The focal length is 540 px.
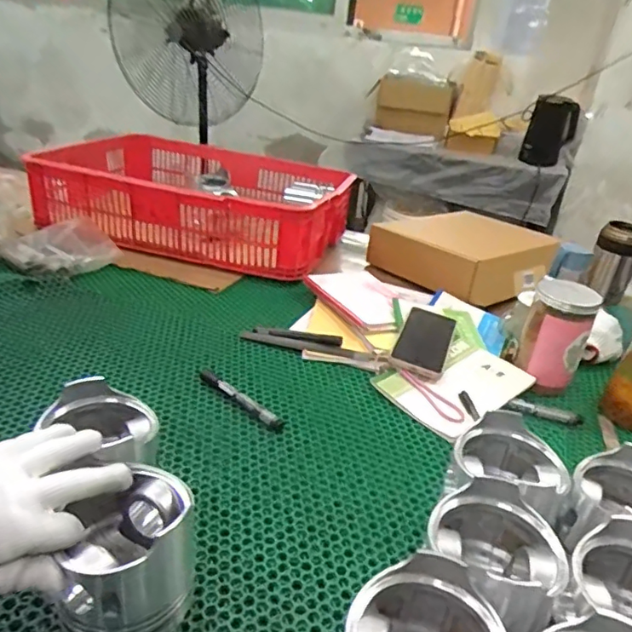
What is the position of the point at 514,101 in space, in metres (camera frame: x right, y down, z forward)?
(0.912, -0.986, 2.492)

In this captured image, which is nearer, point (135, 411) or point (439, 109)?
point (135, 411)

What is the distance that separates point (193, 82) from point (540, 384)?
1764mm

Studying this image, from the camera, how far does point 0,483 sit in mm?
358

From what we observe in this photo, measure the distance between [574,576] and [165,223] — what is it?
869mm

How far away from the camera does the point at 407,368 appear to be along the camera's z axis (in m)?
0.748

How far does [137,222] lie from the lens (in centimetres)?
101.5

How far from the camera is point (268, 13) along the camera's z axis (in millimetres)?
1984

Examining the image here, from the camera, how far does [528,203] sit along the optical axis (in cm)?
213.6

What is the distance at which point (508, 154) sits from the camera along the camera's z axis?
2200mm

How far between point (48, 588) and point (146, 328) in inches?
18.35

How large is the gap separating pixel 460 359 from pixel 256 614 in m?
0.474

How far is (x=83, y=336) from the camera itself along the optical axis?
0.764 m

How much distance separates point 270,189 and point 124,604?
1033 millimetres

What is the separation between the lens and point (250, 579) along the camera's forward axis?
1.515 ft

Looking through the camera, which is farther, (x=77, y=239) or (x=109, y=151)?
(x=109, y=151)

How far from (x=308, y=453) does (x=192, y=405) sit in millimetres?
158

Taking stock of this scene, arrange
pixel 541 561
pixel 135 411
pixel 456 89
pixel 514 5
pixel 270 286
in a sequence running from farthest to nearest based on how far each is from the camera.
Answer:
1. pixel 456 89
2. pixel 514 5
3. pixel 270 286
4. pixel 135 411
5. pixel 541 561

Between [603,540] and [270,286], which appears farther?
[270,286]

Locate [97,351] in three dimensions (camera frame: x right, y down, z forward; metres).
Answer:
(-0.297, 0.048, 0.735)

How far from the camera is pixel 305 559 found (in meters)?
0.486

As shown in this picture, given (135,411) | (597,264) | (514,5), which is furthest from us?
(514,5)

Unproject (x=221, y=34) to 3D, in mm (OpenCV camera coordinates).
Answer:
(-339, -1013, 1948)
